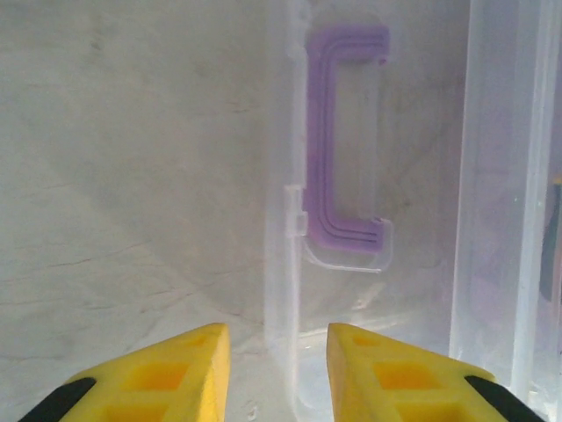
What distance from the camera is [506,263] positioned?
0.280m

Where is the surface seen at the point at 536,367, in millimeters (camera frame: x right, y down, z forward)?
(237, 141, 311)

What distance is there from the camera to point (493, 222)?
10.59 inches

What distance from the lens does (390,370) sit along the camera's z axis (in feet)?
0.233

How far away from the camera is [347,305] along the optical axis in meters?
0.215

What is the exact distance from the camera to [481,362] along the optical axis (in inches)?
10.87

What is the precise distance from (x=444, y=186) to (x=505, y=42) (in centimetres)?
12.2

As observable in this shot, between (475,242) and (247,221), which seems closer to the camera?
(247,221)

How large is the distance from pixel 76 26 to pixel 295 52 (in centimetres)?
10.3

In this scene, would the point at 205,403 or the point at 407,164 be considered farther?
the point at 407,164

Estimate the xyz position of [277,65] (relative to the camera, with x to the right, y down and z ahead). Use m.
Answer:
(0.001, -0.078, 0.182)

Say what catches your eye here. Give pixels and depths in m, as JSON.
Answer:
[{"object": "purple handle", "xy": [320, 141], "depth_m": 0.197}]

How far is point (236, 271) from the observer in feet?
0.598

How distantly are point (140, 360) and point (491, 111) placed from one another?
0.286 metres

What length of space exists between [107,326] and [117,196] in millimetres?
60

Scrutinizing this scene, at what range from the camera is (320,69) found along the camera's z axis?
0.631 ft

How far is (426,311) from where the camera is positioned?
24.5 cm
